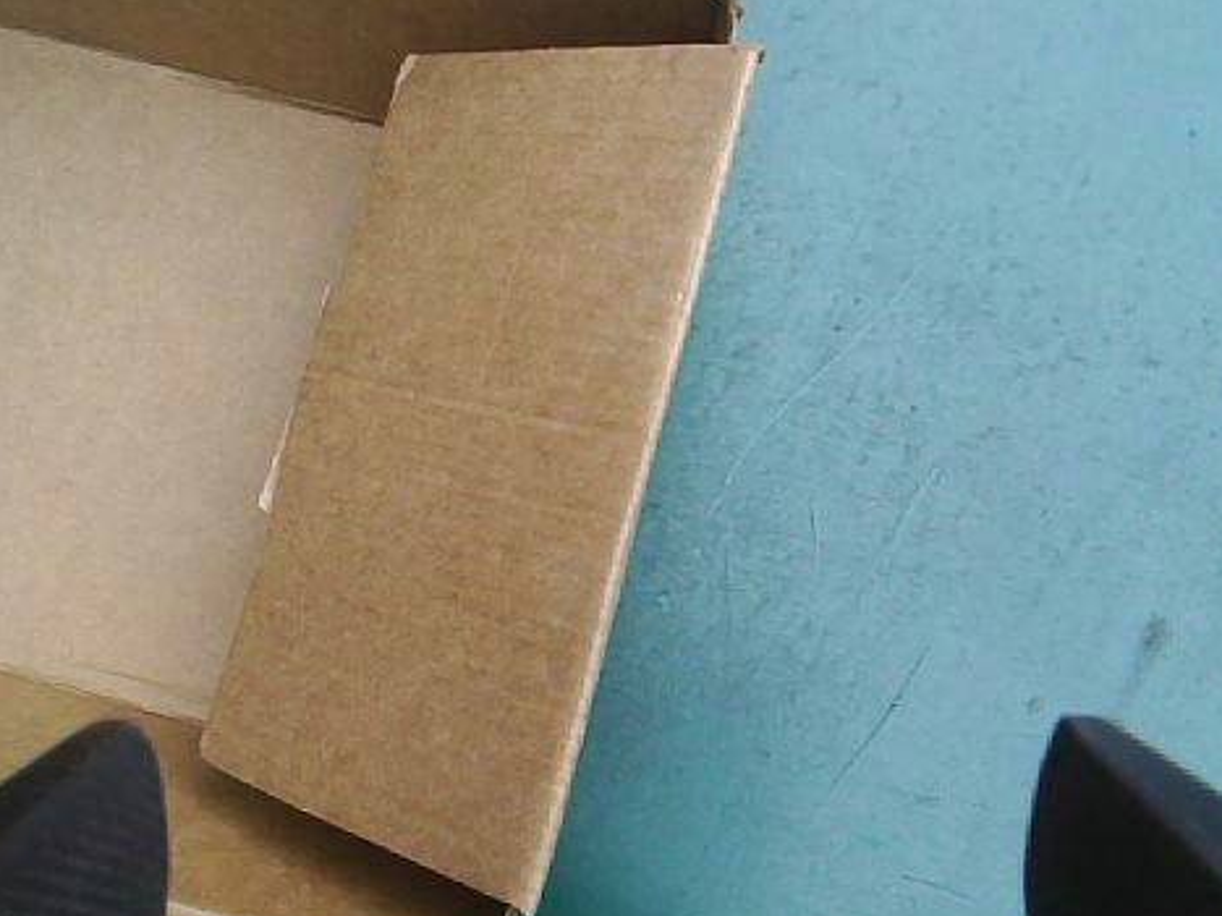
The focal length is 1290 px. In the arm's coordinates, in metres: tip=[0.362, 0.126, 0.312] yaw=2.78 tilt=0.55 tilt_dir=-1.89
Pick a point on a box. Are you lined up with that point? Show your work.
Box: at (221, 263)
Spot straight below the gripper: (595, 752)
Offset right in the image ≈ -0.110 m
Offset up in the image ≈ 0.135 m
Image right, in the arm's axes = (cos(yaw), sin(yaw)) = (cos(2.78), sin(2.78)) = (-0.935, 0.354)
Image up, in the arm's axes = (-sin(yaw), cos(yaw)) = (-0.354, -0.935)
Move = offset right × image right + offset up × image up = -0.110 × (-0.935, 0.354) + 0.135 × (-0.354, -0.935) = (0.055, -0.165) m
Goal = tip + move = (0.362, 0.126) + (0.055, -0.165) = (0.417, -0.039) m
Length of the move = √(0.055² + (-0.165)²) = 0.174 m
Lined up (within 0.02 m)? 0.174 ≥ 0.02, so no
